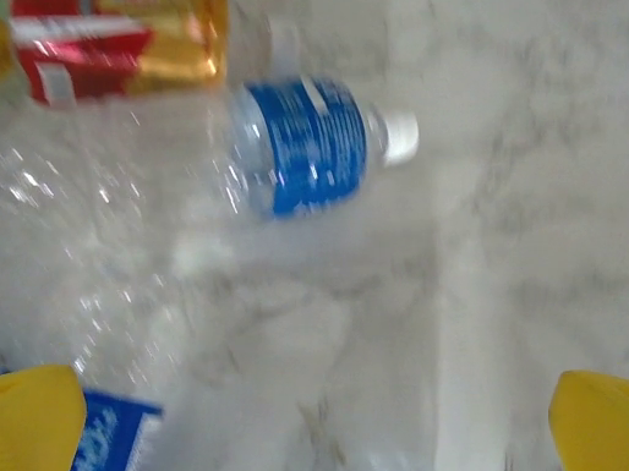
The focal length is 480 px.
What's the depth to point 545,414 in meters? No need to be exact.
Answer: approximately 0.25 m
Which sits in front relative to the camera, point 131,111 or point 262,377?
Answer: point 262,377
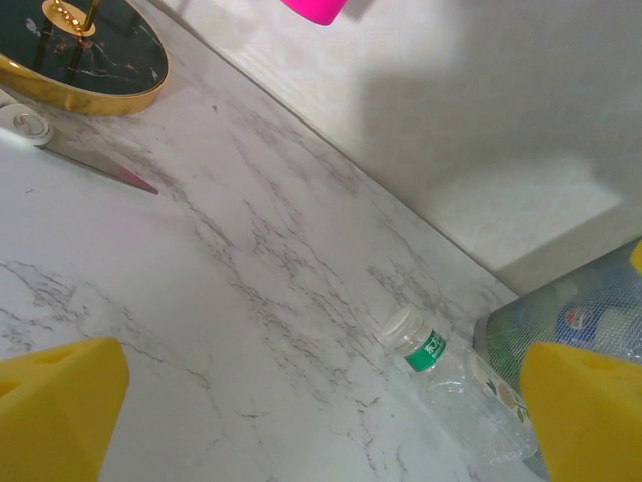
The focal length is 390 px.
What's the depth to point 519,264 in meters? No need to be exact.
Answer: approximately 0.66 m
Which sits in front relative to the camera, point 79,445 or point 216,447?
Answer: point 79,445
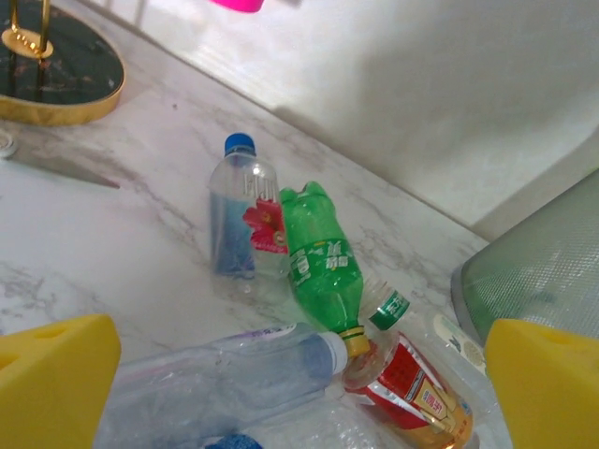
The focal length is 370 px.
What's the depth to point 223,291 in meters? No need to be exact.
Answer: approximately 0.30 m
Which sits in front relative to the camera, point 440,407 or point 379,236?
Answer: point 440,407
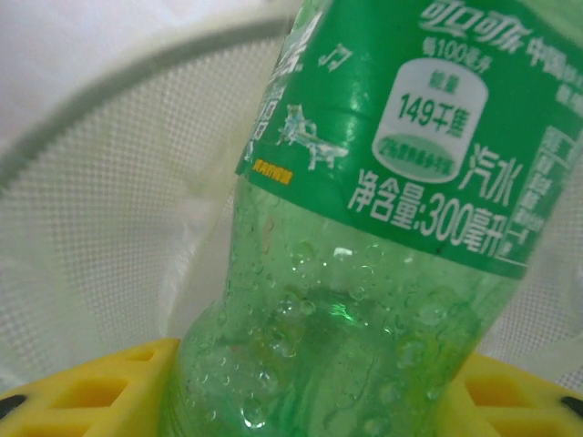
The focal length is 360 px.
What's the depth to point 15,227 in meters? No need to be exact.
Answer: approximately 0.11 m
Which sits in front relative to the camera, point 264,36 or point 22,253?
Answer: point 22,253
